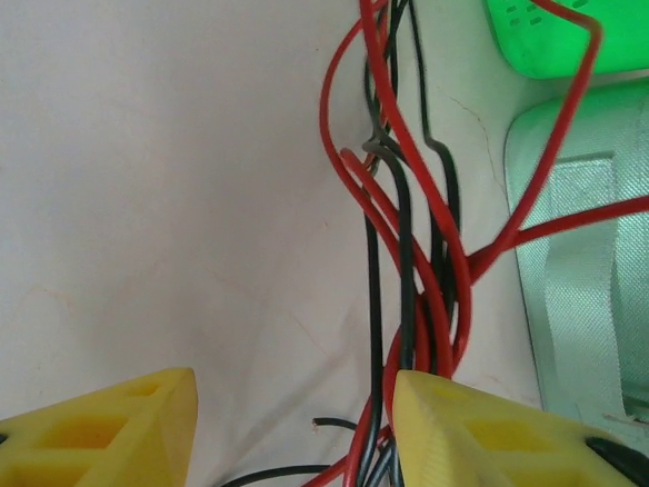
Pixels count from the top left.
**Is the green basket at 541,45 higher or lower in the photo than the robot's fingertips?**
higher

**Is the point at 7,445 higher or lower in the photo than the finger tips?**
lower

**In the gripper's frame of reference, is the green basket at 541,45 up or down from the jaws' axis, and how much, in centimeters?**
up 5.8 centimeters

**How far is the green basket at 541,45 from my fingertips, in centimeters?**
24.0 centimeters

